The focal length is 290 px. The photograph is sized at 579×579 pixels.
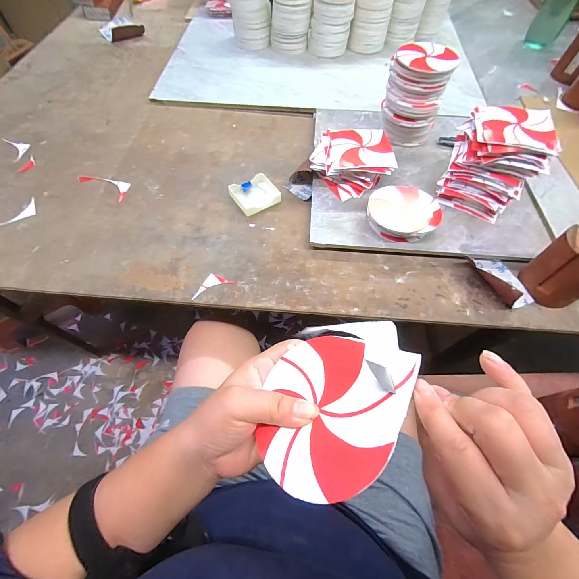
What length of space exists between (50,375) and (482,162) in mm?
1368

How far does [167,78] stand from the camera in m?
0.726

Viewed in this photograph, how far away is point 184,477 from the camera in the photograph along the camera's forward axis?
0.206m

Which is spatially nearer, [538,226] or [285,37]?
[538,226]

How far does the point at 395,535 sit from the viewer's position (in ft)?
1.066

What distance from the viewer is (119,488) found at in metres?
0.212

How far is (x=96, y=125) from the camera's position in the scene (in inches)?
25.74

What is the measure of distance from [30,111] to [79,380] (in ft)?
2.677

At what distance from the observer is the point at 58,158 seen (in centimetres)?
59.7

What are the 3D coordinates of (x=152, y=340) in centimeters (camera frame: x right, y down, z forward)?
(-51.1, 19.1, 109.7)

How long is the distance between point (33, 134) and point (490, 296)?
92.8 cm

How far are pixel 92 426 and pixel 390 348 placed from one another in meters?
1.142

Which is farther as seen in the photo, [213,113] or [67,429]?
[67,429]

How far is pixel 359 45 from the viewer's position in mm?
786

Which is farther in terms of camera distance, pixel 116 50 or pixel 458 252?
pixel 116 50

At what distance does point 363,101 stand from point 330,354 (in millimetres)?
713

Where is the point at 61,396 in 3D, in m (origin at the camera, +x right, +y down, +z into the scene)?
(-0.777, 0.365, 1.005)

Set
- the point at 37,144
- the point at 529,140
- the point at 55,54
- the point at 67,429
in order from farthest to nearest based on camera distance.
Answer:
the point at 67,429 > the point at 55,54 > the point at 37,144 > the point at 529,140

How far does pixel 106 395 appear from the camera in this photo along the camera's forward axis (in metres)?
1.014

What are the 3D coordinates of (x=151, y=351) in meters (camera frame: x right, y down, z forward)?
(-0.506, 0.227, 1.083)

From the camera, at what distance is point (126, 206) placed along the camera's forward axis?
53.7cm

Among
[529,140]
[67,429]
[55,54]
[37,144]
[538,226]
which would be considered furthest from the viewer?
[67,429]

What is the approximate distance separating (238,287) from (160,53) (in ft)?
2.591
